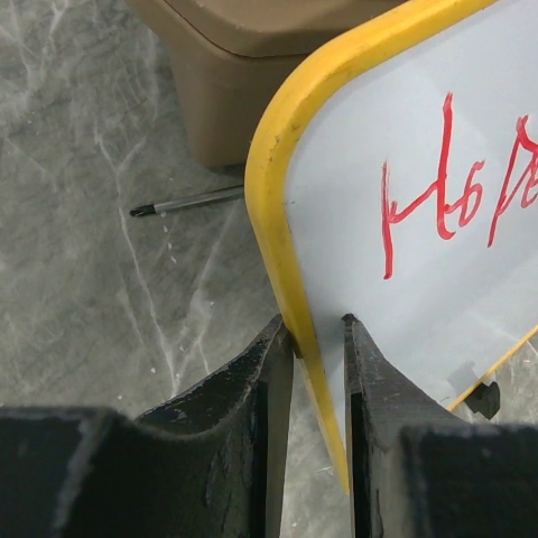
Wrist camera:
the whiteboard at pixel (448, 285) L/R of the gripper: Right
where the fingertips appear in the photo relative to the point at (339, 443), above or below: Above
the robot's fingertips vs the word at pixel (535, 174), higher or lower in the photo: Lower
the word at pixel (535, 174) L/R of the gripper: Right
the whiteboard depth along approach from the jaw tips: 2.8cm
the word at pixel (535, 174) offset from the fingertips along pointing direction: 5.2cm
